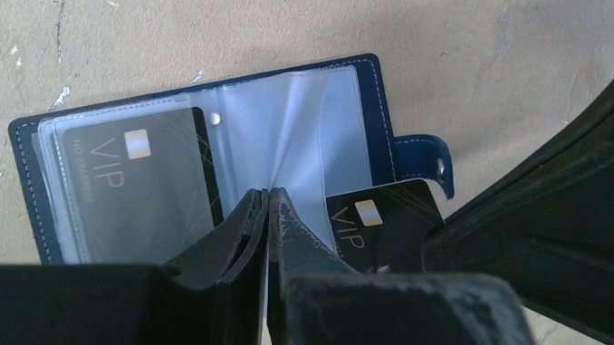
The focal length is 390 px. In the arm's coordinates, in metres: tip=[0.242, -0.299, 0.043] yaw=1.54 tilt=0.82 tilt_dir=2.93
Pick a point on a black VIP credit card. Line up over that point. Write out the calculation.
Black VIP credit card: at (383, 217)
Going straight down, the gripper lands at: (259, 184)
Error right in the image ≈ 0.044 m
Error up in the image ≈ -0.009 m
Image right, in the arm's axes = (cos(yaw), sin(yaw)) = (cos(1.54), sin(1.54)) = (0.031, 1.000)
Image up, in the arm's axes = (-sin(yaw), cos(yaw)) = (-1.000, 0.031)
Move = error right * image right + error up * image up = 0.044 * (0.031, 1.000) + (-0.009) * (-1.000, 0.031) = (0.010, 0.044) m
Goal = tip + move = (0.242, -0.299) + (0.010, 0.044) = (0.252, -0.255) m
Distance to move = sqrt(0.010^2 + 0.044^2) = 0.045 m
Lined up before the move (within 0.02 m)? 0.045 >= 0.02, so no
